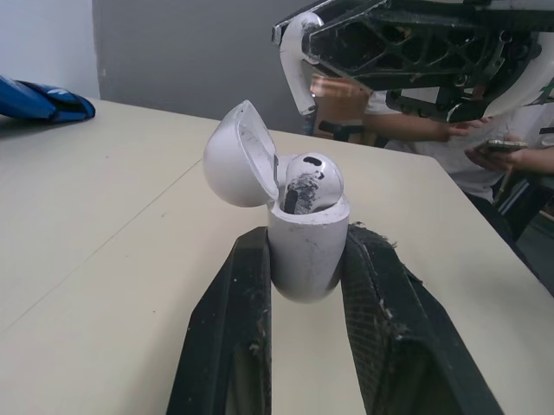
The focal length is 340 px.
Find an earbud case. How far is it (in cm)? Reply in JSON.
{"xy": [245, 172], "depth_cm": 7.4}
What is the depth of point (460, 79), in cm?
12.3
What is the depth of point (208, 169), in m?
0.08
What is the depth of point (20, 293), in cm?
22.0
